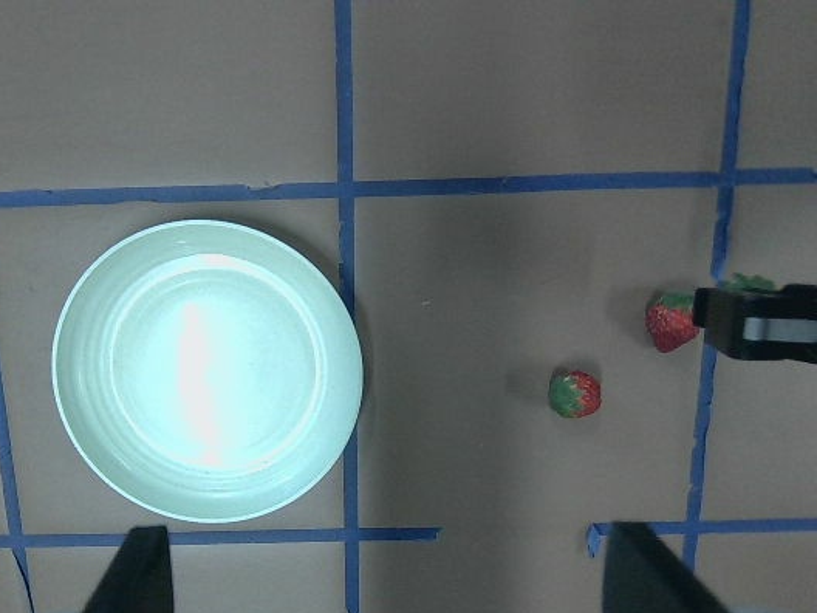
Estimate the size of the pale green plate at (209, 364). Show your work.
True span ≈ 19.5 cm
Opposite edges: (53, 371), (361, 371)
Apparent span = 361 - 53 = 308 px
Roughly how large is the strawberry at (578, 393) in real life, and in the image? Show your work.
True span ≈ 3.0 cm
Opposite edges: (550, 393), (599, 393)
Apparent span = 599 - 550 = 49 px
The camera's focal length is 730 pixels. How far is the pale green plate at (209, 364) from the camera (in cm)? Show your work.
Distance from the camera = focal length × true span / apparent span = 730 × 19.5 / 308 = 46.2 cm
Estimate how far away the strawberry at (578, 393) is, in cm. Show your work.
Distance from the camera = focal length × true span / apparent span = 730 × 3.0 / 49 = 44.7 cm
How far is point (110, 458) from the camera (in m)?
0.477
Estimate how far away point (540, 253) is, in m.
0.461
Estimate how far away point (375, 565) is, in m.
0.514
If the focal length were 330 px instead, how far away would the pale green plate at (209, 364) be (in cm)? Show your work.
Distance from the camera = focal length × true span / apparent span = 330 × 19.5 / 308 = 20.9 cm
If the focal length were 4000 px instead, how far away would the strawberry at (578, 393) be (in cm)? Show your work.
Distance from the camera = focal length × true span / apparent span = 4000 × 3.0 / 49 = 244.9 cm
